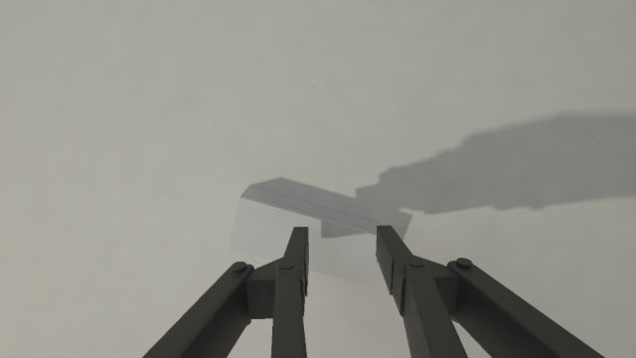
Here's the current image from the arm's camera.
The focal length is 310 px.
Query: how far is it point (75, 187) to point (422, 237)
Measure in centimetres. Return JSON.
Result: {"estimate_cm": 18.8}
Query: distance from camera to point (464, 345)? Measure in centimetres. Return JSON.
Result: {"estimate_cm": 18.9}
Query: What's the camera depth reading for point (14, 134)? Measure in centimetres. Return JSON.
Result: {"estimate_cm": 15.9}
